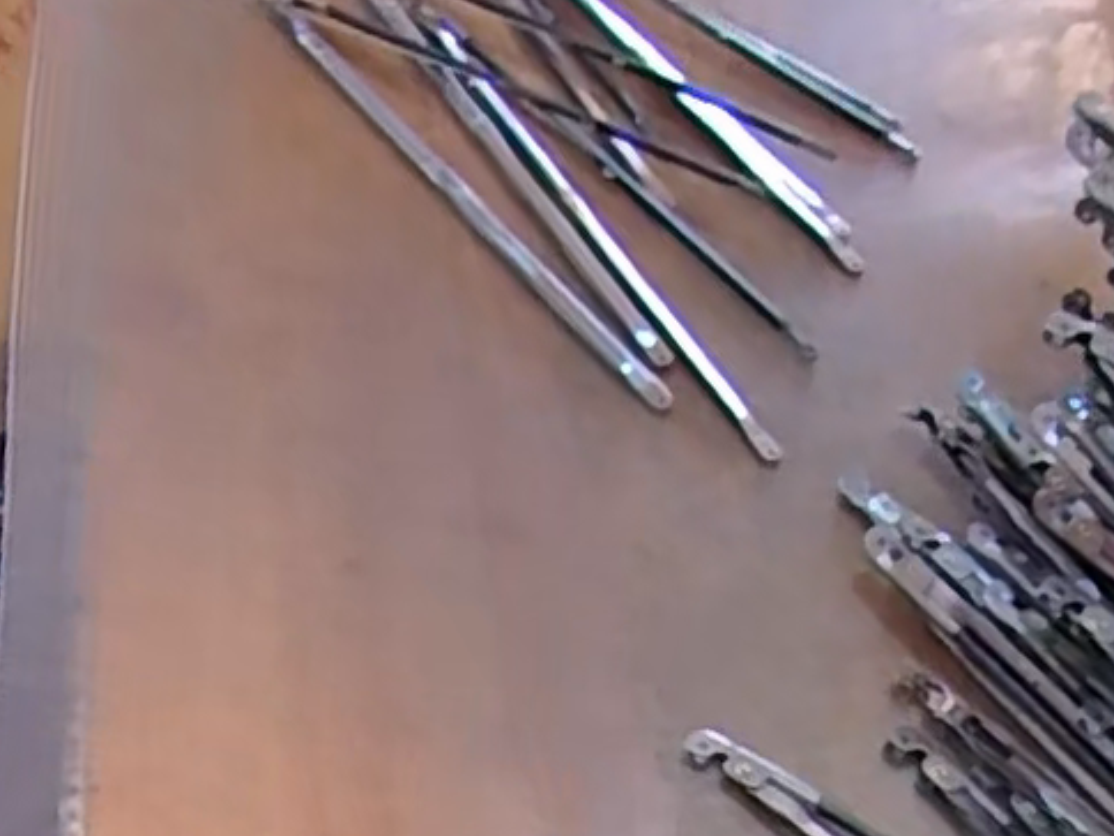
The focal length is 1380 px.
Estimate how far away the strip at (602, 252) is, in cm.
35.1
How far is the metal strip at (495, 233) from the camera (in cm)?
35.5
